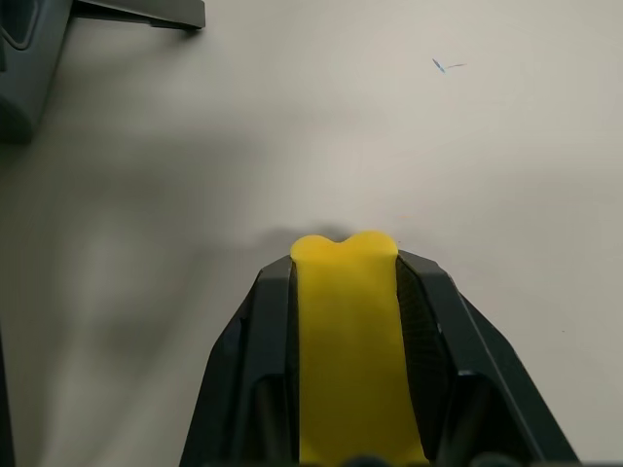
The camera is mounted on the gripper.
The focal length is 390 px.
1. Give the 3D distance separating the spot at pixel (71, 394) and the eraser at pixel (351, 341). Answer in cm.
7.5 centimeters
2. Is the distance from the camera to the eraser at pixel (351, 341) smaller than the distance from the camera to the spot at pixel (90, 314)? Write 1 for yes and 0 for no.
1
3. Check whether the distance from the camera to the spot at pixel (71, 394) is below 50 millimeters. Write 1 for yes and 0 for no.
0
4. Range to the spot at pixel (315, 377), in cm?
8.2 centimeters
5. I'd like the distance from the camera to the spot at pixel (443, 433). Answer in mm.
65 millimeters
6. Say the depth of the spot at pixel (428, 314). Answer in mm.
69 millimeters
